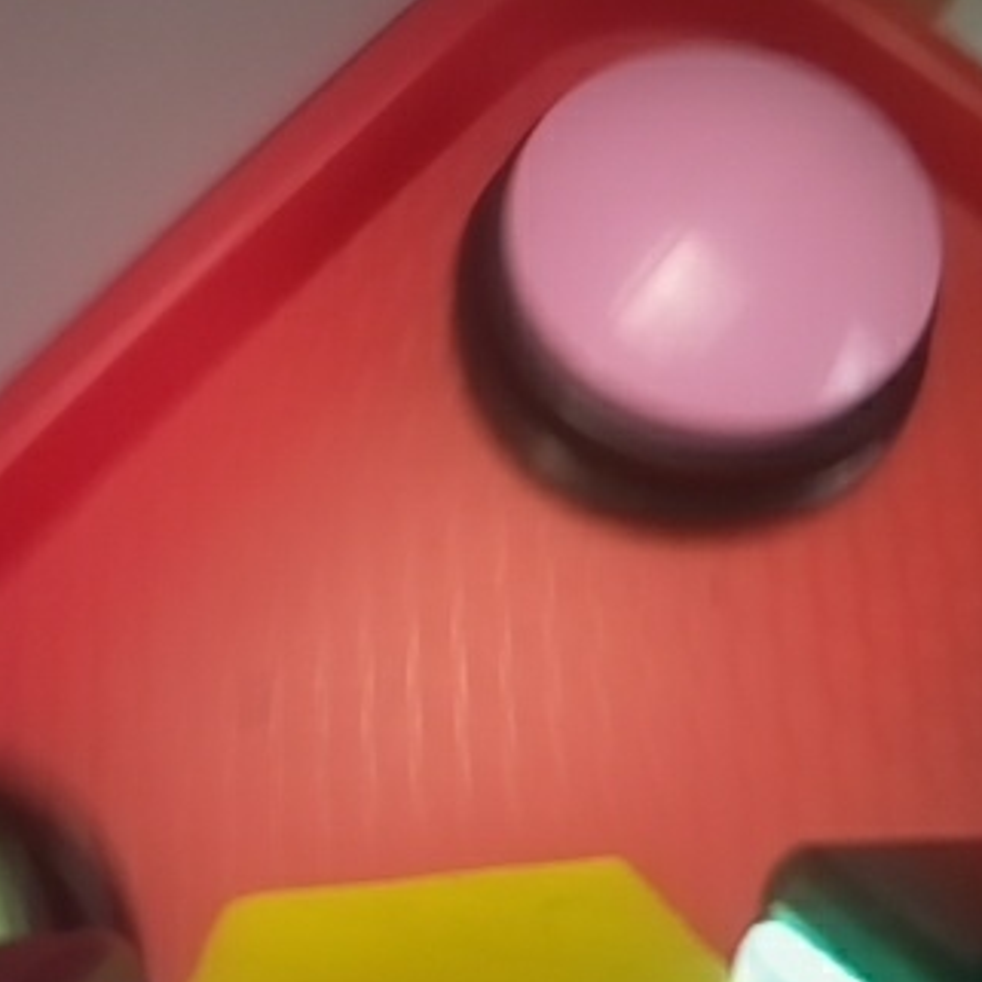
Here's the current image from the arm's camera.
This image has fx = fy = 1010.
The pink button at (720, 246) is approximately 0.074m in width.
In this image, the depth of the pink button at (720, 246) is roughly 0.161m.
